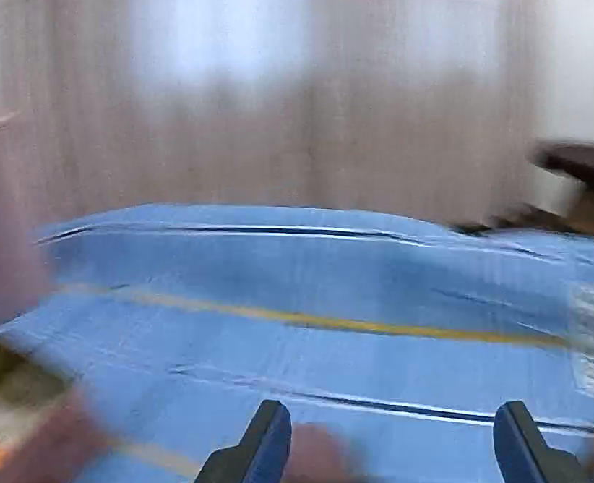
Input: How much farther from the camera is the surface at (395, 147) than the surface at (50, 426)?
Output: The surface at (395, 147) is 1.4 m farther back.
Input: Which is closer to where the photo was taken from, the surface at (56, 68) or the surface at (470, 134)?
Output: It looks like the surface at (56, 68) is nearer.
Input: In this image, is the surface at (298, 174) over 3 m away from the camera? (yes/no)
Output: no
Input: Compare the depth of the surface at (552, 176) and the surface at (438, 248). Which is farther?
Output: The surface at (552, 176).
Input: What's the straight distance from the surface at (552, 176) over to the surface at (298, 174)?
Output: I'd say 1.6 m.
